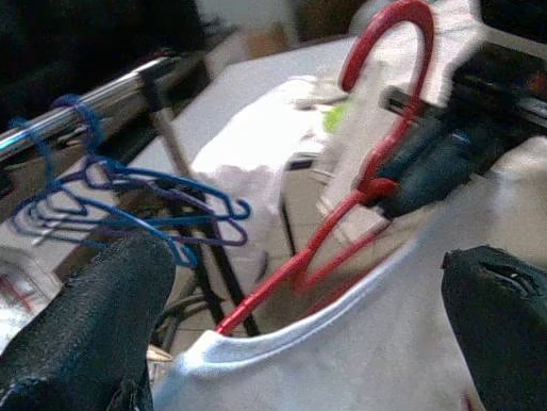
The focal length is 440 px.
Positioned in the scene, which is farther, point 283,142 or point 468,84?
point 283,142

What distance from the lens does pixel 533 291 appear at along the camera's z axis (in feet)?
0.24

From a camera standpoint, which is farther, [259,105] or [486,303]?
[259,105]

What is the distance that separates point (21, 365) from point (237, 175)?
64.0 cm

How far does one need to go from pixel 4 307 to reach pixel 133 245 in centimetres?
38.3

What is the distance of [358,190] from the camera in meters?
0.21

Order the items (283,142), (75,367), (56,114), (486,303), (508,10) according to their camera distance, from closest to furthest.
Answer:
(75,367), (486,303), (508,10), (56,114), (283,142)

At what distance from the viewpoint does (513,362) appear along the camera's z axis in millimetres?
74

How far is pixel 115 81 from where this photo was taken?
47.7 cm

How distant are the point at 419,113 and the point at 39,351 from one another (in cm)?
21.3

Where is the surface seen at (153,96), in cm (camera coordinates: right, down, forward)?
(-14.5, -13.1, 52.4)

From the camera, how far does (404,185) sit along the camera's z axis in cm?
20.0

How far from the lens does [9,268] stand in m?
0.43

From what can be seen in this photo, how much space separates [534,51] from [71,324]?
0.22 metres

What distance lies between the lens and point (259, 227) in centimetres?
69.8

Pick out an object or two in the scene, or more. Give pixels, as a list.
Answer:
- red hanger [411,10]

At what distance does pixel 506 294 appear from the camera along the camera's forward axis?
0.08 m

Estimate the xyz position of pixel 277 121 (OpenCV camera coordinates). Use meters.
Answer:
(0.007, -0.148, 0.776)
